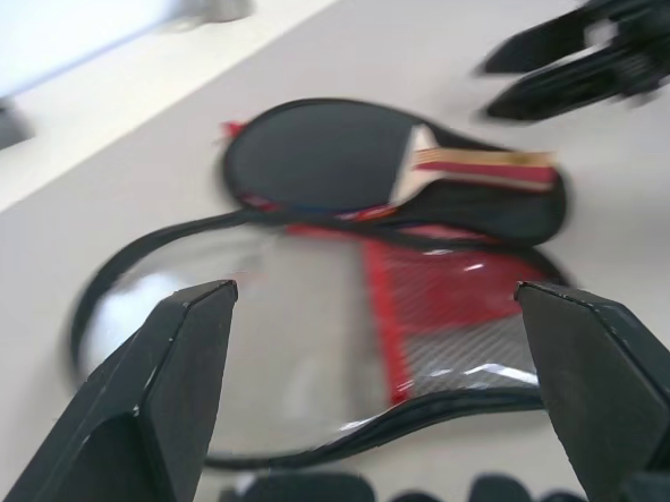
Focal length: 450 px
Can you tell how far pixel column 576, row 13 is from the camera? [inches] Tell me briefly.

The camera is separated from pixel column 576, row 13 by 11.3 inches.

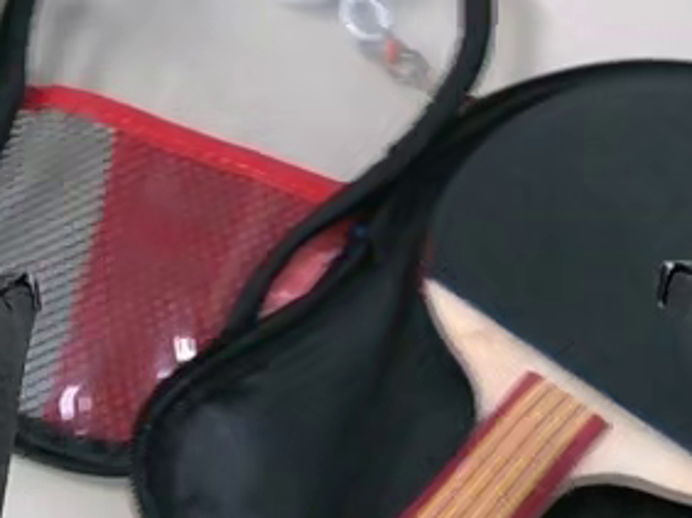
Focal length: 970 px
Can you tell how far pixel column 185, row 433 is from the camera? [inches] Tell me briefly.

The camera is separated from pixel column 185, row 433 by 10.7 inches.

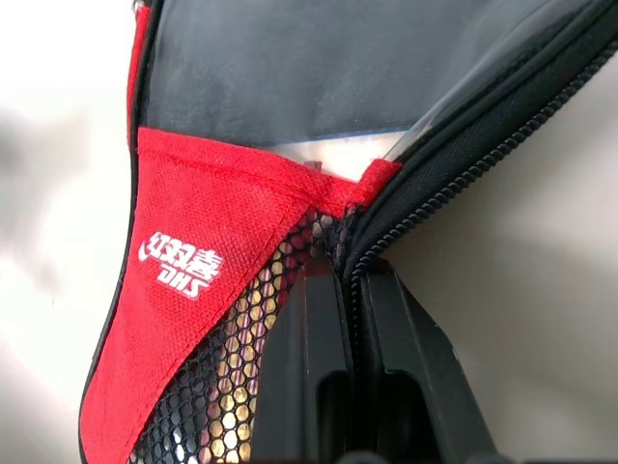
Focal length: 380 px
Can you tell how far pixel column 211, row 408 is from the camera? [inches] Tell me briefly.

The camera is separated from pixel column 211, row 408 by 4.0 inches.

